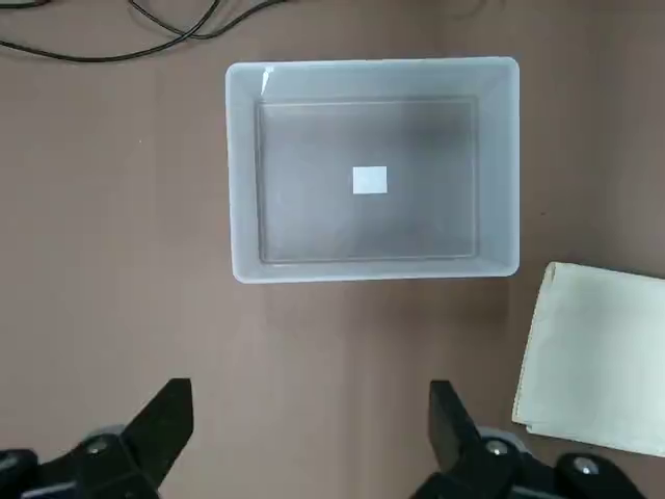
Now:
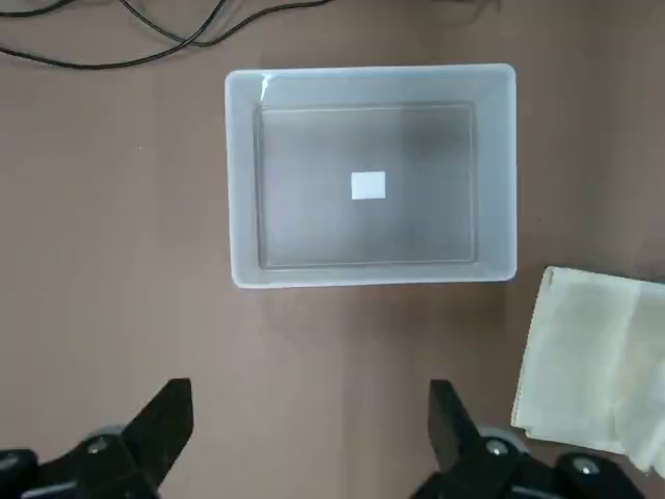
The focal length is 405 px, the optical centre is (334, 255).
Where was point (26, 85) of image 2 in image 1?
[24, 78]
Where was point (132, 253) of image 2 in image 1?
[132, 248]
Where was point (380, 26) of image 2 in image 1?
[382, 20]
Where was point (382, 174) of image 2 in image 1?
[384, 168]
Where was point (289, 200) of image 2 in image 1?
[290, 195]
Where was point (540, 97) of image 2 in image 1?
[543, 92]
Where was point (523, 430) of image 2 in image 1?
[524, 427]
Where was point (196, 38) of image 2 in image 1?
[197, 31]
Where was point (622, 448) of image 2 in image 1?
[628, 444]
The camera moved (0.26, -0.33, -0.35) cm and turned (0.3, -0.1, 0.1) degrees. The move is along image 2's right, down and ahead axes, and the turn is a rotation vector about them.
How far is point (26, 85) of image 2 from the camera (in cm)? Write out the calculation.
Match in image 1: (24, 78)
Lens distortion: small
Corrected for the turn = (24, 78) rotated by (-0.3, 0.1, -0.1) degrees = (26, 81)
Parallax in y = 81 − 85 = -4 px, too small to triangulate
Estimated depth ≈ 54.1 cm
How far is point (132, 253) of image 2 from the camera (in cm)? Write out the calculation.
Match in image 1: (132, 248)
Lens distortion: small
Corrected for the turn = (132, 248) rotated by (-0.3, 0.1, -0.1) degrees = (133, 250)
Parallax in y = 250 − 253 = -3 px, too small to triangulate
Estimated depth ≈ 55.4 cm
